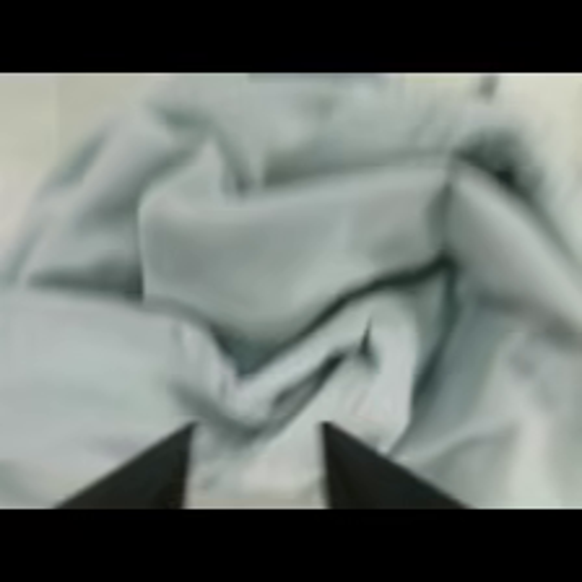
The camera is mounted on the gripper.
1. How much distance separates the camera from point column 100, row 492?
13.8 cm
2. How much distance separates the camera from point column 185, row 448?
17.5 cm
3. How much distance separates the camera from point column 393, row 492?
14.1 cm
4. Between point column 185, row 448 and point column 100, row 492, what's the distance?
4.0 cm
